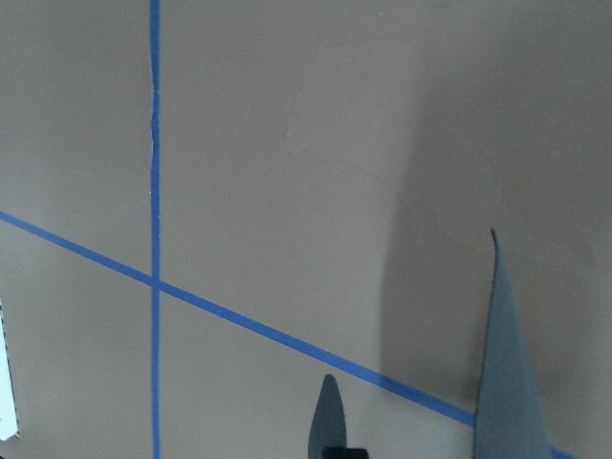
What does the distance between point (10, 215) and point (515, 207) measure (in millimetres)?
505

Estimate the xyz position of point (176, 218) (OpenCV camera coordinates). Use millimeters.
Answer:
(-107, -9, 372)

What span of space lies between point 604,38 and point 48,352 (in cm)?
59.3

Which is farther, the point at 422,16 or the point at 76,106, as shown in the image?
the point at 76,106

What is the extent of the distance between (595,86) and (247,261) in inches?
9.64

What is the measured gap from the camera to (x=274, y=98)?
0.983 feet

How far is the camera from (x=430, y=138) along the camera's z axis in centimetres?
25.8

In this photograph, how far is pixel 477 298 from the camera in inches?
10.59

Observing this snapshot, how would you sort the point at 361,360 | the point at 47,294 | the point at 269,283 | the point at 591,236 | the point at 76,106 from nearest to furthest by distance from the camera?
the point at 591,236
the point at 361,360
the point at 269,283
the point at 76,106
the point at 47,294

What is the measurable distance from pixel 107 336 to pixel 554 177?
425 mm

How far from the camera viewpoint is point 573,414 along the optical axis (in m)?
0.26

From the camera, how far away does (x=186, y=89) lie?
333 millimetres

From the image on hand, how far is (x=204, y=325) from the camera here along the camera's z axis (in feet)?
1.27

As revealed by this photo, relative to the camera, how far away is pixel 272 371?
0.36 m

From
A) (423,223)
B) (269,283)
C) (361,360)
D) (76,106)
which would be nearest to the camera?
(423,223)

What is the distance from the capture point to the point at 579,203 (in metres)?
0.23

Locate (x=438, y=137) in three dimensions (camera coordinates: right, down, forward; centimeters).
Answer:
(7.5, -5.2, 25.6)

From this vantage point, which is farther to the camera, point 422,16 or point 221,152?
point 221,152

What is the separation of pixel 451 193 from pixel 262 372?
212 millimetres

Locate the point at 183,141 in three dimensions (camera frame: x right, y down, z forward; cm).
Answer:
(-9.5, -6.8, 34.7)

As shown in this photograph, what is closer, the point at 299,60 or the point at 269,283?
the point at 299,60

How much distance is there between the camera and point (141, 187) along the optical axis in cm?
38.3

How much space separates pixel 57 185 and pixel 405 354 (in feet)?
1.19
